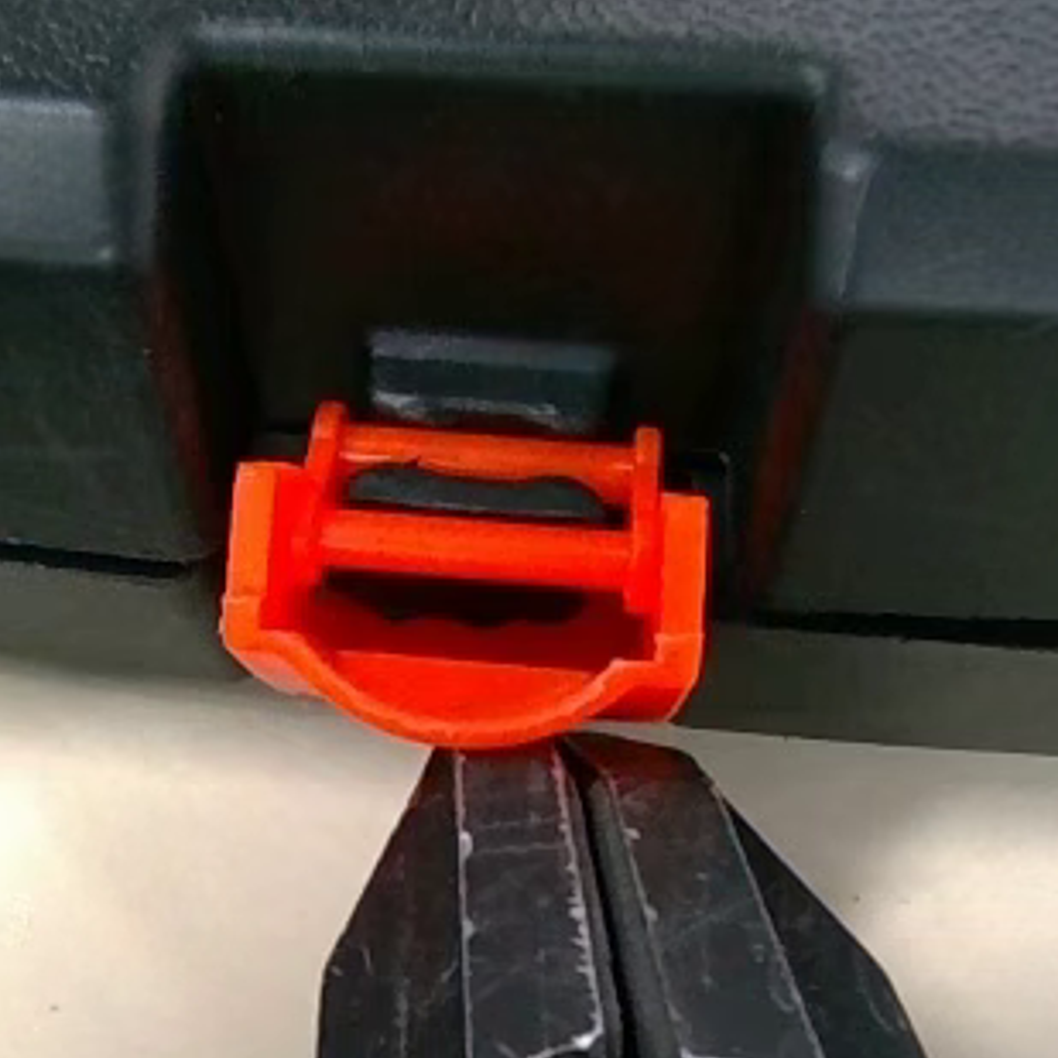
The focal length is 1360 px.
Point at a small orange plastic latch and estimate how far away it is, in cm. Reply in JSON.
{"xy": [453, 628], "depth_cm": 7.9}
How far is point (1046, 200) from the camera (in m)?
0.06
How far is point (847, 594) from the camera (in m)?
0.08
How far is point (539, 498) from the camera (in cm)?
8.0
